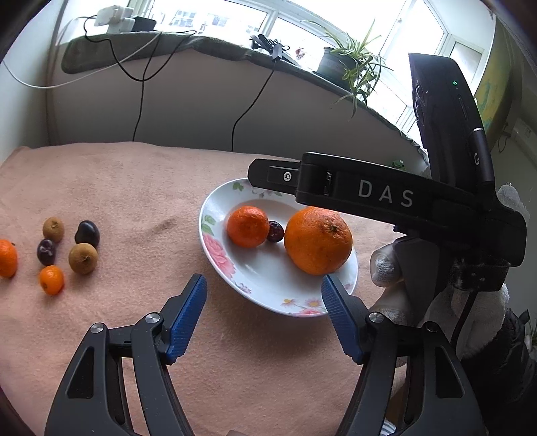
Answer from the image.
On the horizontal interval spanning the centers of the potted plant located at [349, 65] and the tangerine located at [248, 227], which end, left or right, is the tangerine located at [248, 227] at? Left
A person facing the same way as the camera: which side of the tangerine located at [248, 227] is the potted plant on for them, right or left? Right
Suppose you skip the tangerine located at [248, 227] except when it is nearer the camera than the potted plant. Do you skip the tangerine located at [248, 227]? No
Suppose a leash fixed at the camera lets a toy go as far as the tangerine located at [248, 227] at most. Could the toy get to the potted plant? No
